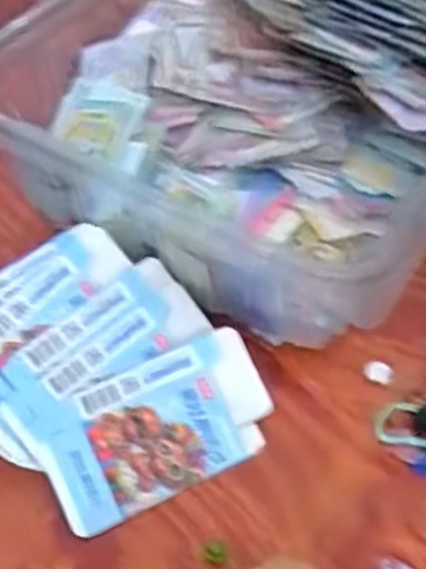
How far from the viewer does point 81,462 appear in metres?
0.39

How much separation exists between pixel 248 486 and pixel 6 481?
157mm

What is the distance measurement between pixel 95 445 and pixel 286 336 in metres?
0.15

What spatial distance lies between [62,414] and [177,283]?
0.402 feet

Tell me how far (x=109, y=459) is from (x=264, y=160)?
25.1 cm

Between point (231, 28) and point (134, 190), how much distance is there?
0.16m

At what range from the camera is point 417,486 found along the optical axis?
39.2cm

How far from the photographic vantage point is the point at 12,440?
38.4cm

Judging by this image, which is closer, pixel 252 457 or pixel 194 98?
pixel 252 457

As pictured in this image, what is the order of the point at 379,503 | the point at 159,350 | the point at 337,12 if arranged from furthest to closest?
the point at 337,12, the point at 159,350, the point at 379,503

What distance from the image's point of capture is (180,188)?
0.48 metres

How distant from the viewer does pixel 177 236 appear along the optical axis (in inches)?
18.36

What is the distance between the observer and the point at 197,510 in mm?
382

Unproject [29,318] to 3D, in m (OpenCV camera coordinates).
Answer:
(-0.121, 0.023, 0.414)

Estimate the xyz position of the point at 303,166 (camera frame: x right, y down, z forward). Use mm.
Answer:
(68, -89, 494)

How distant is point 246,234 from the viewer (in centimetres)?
47.2

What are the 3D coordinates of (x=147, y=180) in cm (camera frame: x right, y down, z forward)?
(-5.0, -7.9, 48.9)

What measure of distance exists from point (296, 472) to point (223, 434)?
0.170 ft

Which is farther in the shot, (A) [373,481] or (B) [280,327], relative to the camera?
(B) [280,327]

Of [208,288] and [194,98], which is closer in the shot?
[208,288]

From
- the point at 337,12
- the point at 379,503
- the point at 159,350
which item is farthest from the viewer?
the point at 337,12

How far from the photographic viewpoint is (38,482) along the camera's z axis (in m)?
0.40

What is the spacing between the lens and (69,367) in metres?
0.41
